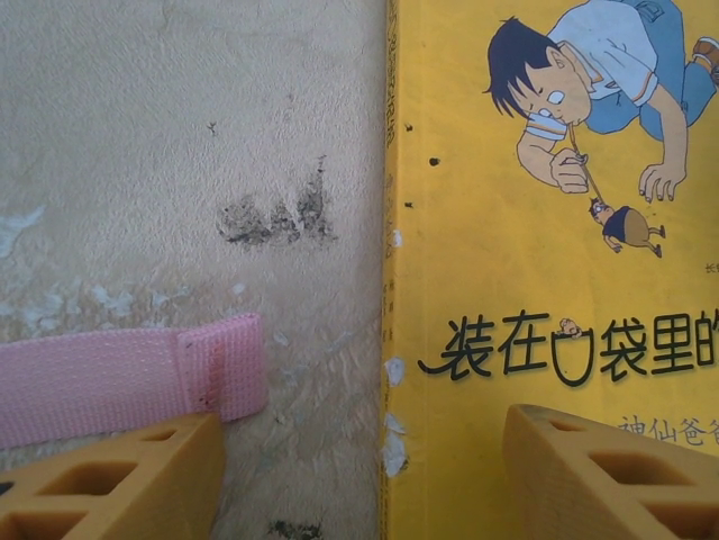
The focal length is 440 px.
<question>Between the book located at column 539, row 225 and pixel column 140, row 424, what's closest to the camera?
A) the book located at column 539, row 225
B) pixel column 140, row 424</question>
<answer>B</answer>
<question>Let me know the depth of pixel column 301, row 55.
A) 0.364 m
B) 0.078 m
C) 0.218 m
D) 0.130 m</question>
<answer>D</answer>
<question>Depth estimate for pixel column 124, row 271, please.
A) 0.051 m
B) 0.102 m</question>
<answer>B</answer>
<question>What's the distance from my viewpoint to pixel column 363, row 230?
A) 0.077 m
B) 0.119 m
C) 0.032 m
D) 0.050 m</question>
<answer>B</answer>
